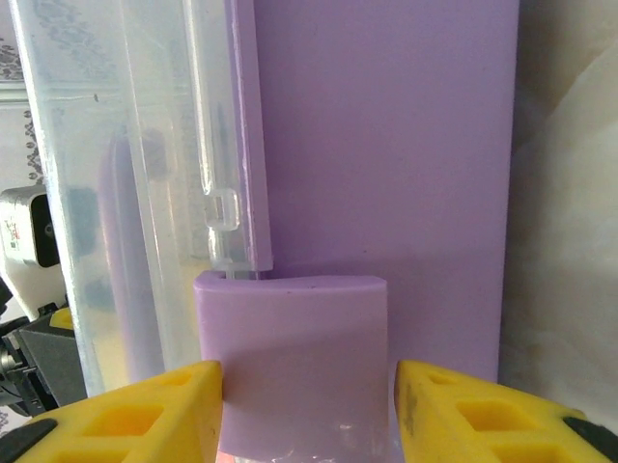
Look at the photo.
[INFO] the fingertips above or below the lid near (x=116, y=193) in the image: below
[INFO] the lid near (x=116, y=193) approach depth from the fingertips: 26 mm
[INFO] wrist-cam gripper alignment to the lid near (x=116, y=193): 51 mm left, then 39 mm up
